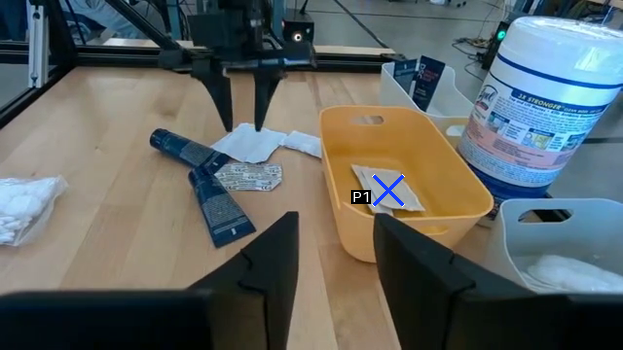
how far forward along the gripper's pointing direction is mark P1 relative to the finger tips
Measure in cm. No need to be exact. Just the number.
26

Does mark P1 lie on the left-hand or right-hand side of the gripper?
right

